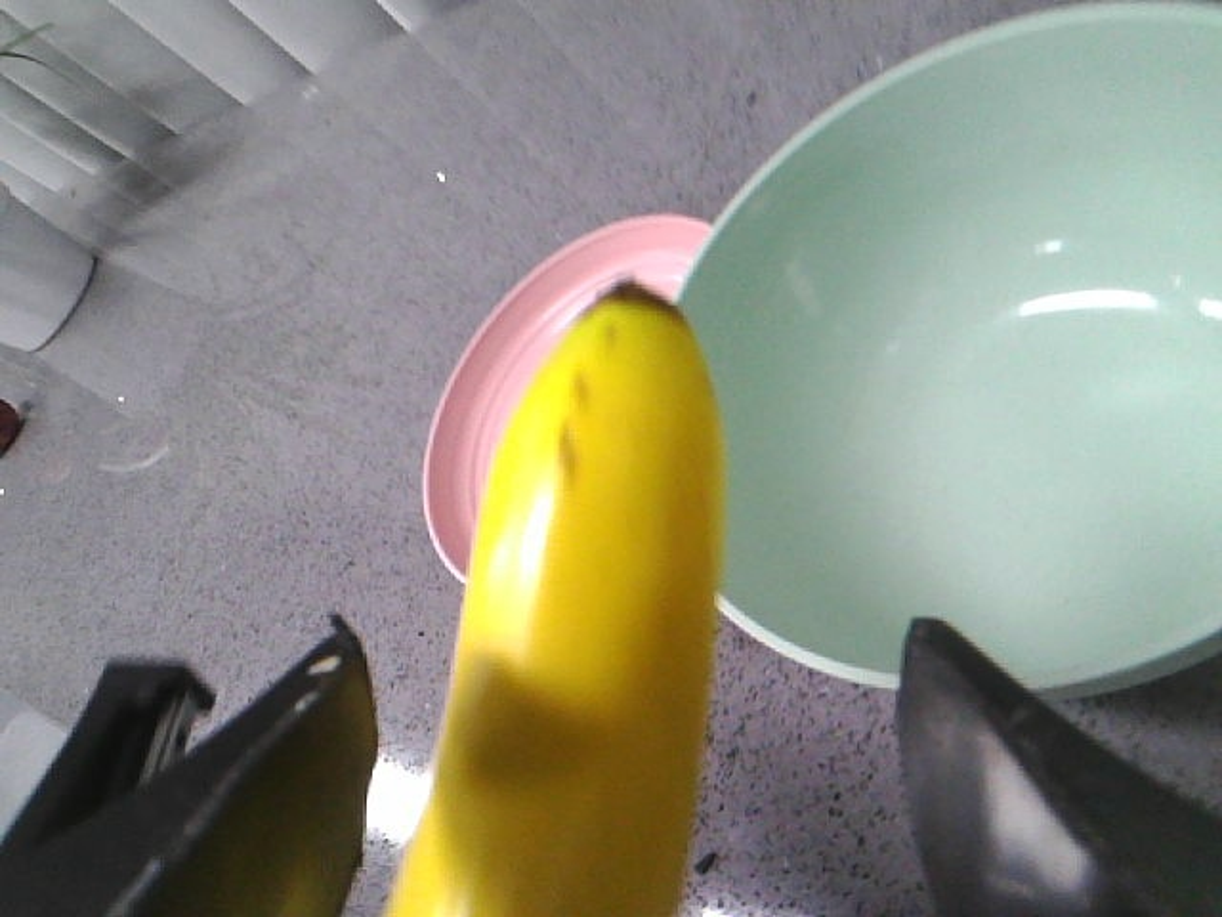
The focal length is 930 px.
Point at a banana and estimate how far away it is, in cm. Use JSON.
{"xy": [566, 765], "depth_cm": 11.3}
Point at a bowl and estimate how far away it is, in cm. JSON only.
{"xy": [951, 306], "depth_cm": 32.6}
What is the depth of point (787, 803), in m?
0.31
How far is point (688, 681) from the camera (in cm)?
12.1
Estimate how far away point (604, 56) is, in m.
0.61
